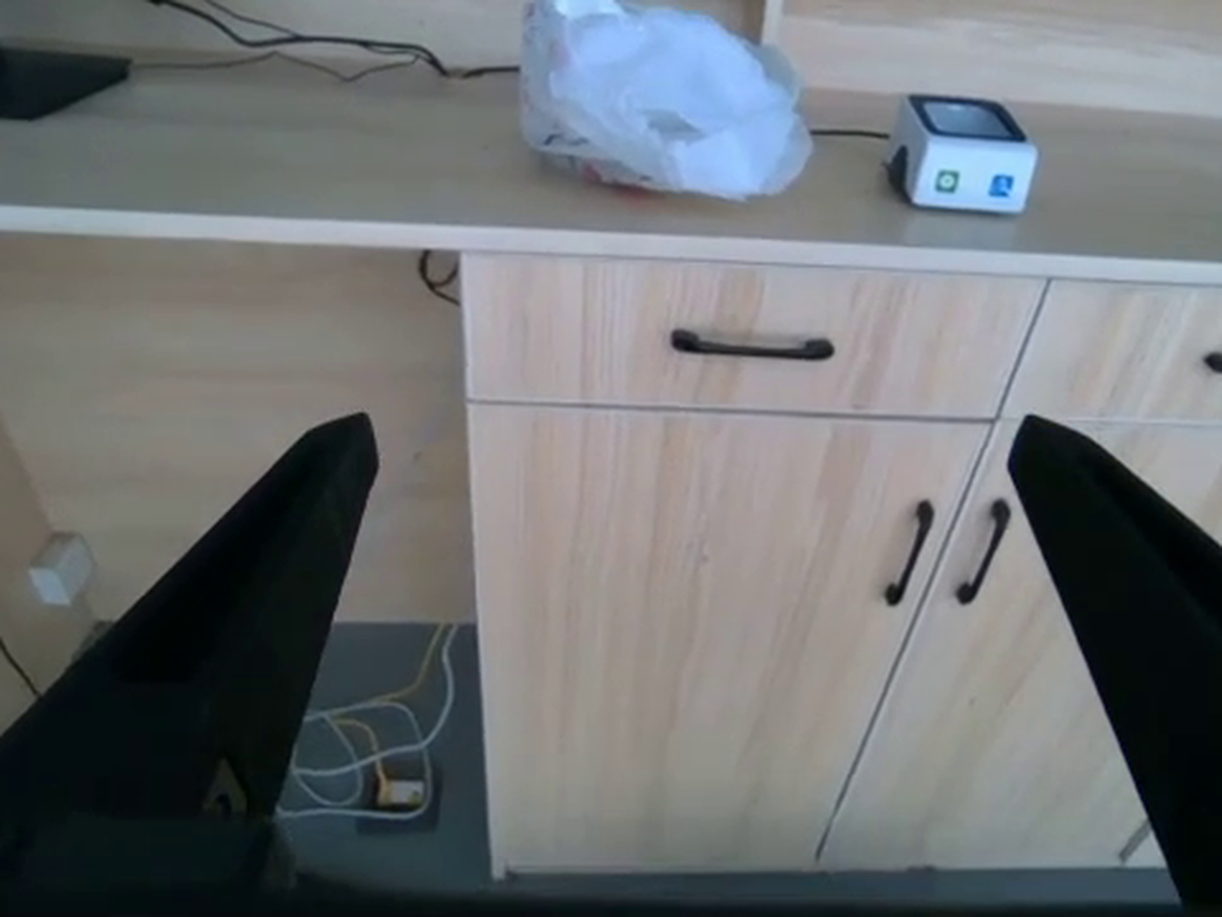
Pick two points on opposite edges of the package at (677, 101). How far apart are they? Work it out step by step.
Real span ≈ 20.4 cm
Opposite edges: (521, 79), (801, 119)
Apparent span = √((801 − 521)² + (119 − 79)²) = 283 px
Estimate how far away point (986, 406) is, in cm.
72.6
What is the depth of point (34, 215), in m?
0.567
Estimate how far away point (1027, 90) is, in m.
1.035
